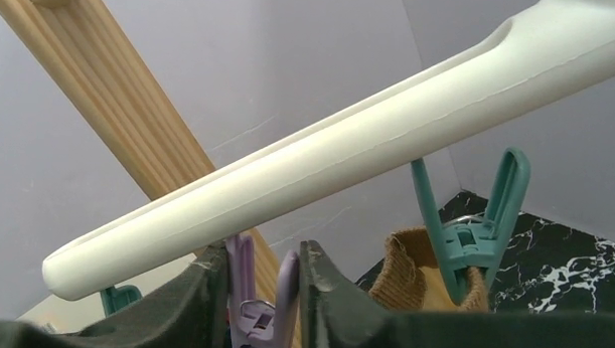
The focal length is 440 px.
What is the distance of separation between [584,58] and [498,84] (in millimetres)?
19

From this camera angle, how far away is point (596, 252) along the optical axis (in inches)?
23.86

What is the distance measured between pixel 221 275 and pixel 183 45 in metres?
0.496

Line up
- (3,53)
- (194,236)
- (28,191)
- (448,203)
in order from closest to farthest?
1. (194,236)
2. (3,53)
3. (28,191)
4. (448,203)

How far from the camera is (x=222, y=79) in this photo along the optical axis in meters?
0.586

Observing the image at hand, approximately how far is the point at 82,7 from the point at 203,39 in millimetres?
338

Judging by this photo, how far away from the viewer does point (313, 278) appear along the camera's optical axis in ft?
0.337

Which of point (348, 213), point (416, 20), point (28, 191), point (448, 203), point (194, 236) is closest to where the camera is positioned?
point (194, 236)

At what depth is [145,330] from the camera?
70 millimetres

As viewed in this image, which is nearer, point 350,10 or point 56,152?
point 56,152

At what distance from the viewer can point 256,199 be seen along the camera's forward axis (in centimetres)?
12.1

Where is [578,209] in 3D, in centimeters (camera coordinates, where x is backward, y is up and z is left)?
(-64.1, -5.2, -38.9)

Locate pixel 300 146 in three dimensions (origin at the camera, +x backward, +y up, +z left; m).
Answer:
(-0.121, 0.007, 0.002)

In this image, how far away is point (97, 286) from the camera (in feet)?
0.459

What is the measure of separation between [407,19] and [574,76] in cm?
63.9

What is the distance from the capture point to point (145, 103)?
0.861ft

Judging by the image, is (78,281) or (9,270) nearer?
(78,281)

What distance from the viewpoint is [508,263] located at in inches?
25.63

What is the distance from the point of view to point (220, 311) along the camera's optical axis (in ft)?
0.368

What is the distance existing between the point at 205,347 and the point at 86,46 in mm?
206

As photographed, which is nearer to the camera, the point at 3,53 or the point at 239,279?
the point at 239,279

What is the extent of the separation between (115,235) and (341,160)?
0.244 feet

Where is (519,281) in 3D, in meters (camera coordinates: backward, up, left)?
(-0.619, -0.152, -0.299)
